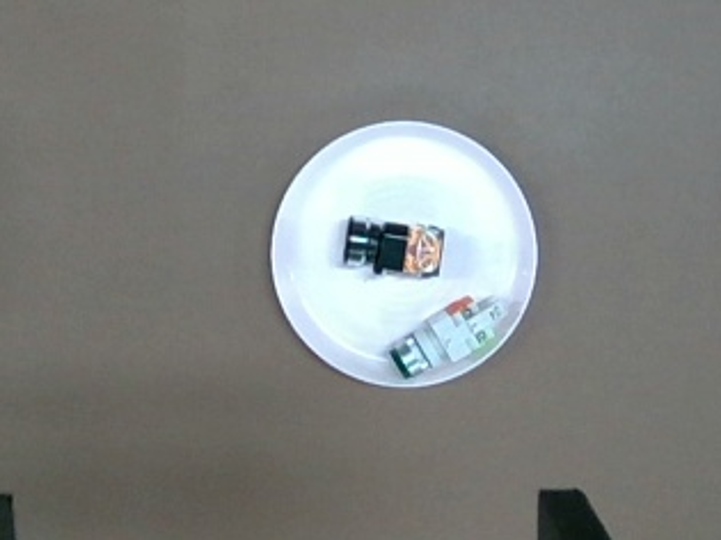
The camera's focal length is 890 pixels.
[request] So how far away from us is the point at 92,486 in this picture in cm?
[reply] Approx. 64.5 centimeters
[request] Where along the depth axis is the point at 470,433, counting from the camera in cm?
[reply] Approx. 64.4 centimeters
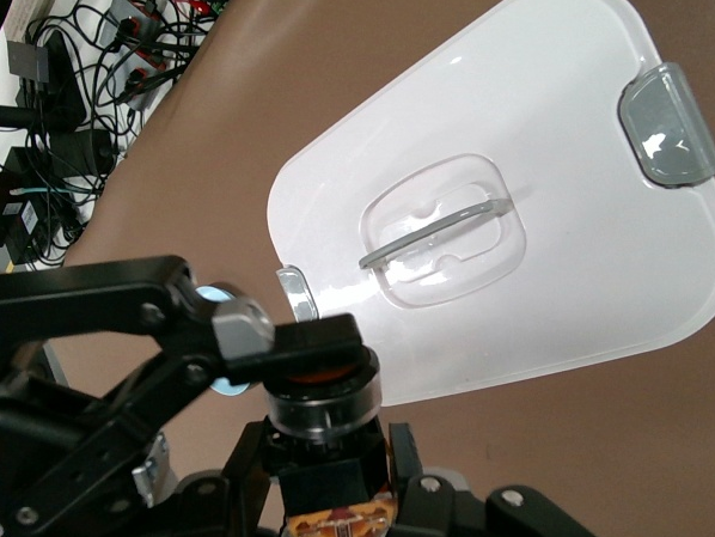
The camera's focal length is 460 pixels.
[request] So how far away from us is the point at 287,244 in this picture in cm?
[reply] Approx. 44.3 centimeters
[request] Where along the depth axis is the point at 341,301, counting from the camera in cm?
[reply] Approx. 41.5 centimeters
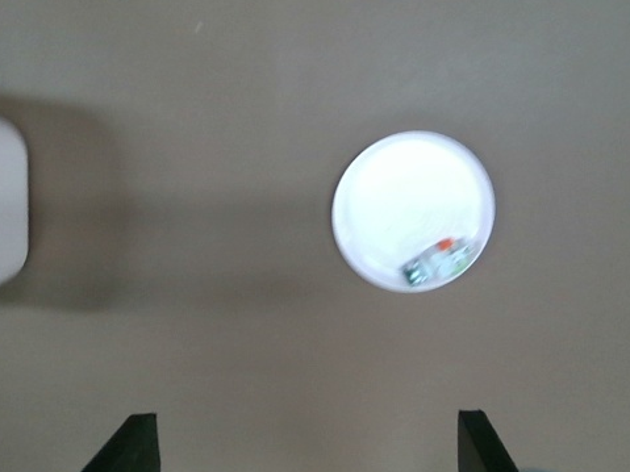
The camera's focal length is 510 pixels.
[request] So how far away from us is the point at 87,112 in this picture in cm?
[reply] Approx. 60.5 centimeters
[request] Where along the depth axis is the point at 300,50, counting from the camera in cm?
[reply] Approx. 57.4 centimeters
